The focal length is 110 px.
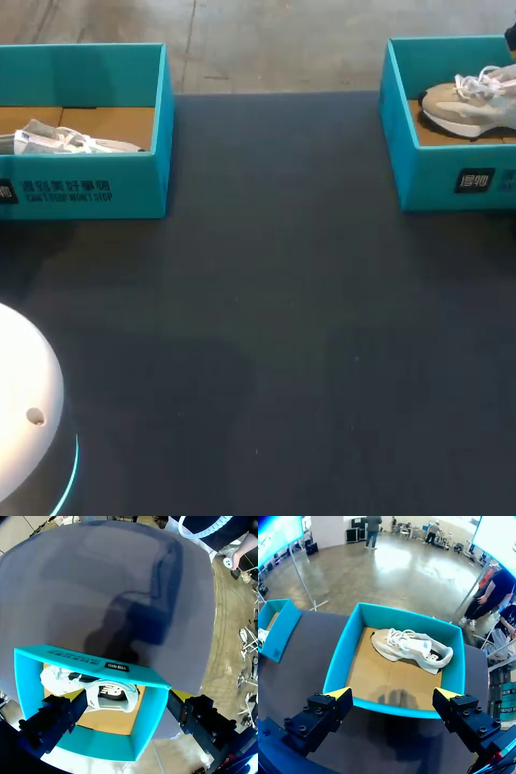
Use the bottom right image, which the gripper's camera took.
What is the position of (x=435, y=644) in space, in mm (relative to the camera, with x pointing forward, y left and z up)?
(372, -170, 2)

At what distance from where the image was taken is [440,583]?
203.9 cm

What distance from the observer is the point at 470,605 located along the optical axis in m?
1.356

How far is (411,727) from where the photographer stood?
0.318m

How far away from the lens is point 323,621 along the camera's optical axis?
0.488m

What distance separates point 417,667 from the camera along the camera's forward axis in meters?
0.412

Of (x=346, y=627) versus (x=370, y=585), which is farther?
(x=370, y=585)

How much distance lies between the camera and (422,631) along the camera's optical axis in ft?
1.363

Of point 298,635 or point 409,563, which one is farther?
point 409,563

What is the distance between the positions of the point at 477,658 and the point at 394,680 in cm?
45.4

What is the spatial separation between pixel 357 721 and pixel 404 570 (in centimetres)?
269.0

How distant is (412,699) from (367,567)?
270.1cm

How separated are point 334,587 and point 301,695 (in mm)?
2027

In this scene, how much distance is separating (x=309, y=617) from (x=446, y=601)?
2.118 m

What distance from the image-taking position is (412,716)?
22.0 cm

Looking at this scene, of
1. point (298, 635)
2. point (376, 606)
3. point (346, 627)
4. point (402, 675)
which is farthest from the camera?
point (298, 635)

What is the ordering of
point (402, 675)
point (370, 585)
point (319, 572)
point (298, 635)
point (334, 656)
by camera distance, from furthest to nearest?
point (319, 572)
point (370, 585)
point (298, 635)
point (402, 675)
point (334, 656)

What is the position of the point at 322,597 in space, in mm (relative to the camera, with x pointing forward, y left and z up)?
(1639, 1141, 840)

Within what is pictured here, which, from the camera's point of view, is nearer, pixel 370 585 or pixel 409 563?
pixel 370 585

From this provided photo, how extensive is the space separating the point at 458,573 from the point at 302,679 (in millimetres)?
4191

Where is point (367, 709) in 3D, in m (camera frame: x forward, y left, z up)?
(0.342, 0.073, -0.223)

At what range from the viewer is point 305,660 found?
15.75 inches

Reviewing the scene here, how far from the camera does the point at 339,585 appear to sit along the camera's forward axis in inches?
70.00
